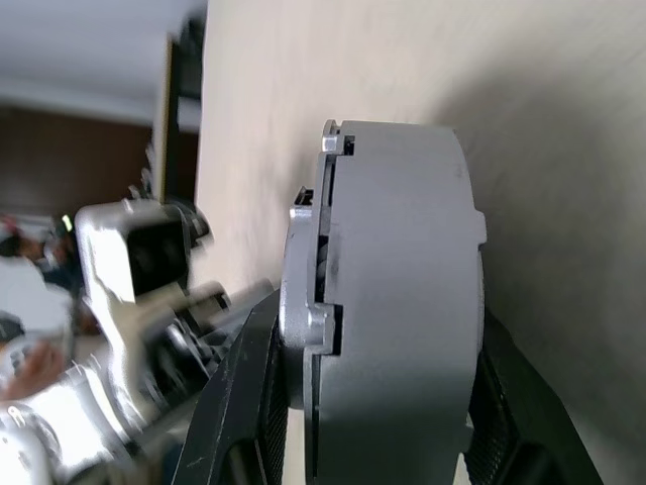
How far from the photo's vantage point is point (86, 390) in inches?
7.72

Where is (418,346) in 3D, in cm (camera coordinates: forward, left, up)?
(6.3, -1.6, -1.6)

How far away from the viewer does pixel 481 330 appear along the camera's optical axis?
71 millimetres

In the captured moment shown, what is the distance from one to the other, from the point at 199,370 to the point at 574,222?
16.0 cm

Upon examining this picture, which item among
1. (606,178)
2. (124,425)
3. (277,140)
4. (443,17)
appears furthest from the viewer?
(277,140)

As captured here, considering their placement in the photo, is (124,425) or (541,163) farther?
(124,425)

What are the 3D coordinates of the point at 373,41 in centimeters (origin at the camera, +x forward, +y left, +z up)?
(17.3, -2.4, 8.7)

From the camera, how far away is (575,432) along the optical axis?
2.40 inches

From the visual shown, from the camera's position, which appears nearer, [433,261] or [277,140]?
[433,261]

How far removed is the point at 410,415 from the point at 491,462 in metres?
0.01

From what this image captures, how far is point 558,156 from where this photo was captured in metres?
0.09

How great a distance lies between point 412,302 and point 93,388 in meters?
0.19

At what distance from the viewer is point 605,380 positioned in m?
0.08

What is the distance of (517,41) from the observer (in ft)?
0.34

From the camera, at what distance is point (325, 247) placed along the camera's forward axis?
70mm

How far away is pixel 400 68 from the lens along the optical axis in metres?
0.15

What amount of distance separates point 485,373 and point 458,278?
0.059 ft

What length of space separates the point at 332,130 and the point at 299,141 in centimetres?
16.9

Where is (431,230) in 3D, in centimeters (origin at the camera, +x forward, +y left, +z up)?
(6.7, -1.9, 0.2)

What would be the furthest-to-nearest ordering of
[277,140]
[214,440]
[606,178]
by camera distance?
[277,140], [606,178], [214,440]

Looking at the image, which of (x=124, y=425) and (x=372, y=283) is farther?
(x=124, y=425)

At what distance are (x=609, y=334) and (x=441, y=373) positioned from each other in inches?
1.64

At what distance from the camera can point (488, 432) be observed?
2.60 inches
